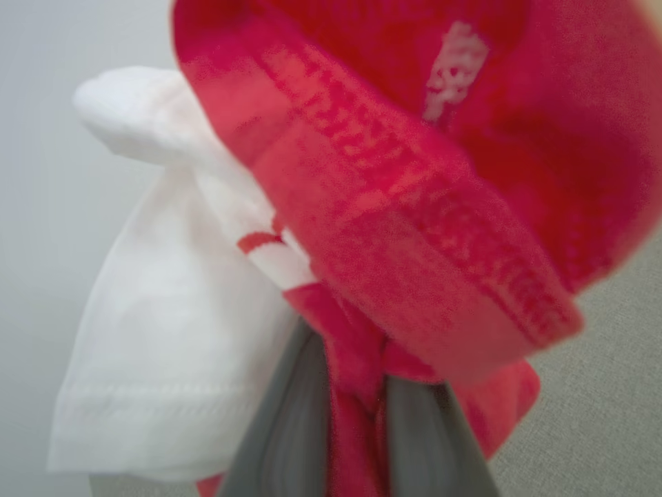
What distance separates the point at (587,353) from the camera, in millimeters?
It's roughly 264 mm from the lens.
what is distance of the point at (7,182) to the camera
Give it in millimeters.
Around 349 mm.
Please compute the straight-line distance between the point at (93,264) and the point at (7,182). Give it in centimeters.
It's about 12.6 cm.
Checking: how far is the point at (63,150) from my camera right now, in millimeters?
About 368 mm from the camera.
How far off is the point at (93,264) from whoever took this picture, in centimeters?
43.1 cm from the camera.
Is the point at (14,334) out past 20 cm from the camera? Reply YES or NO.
YES
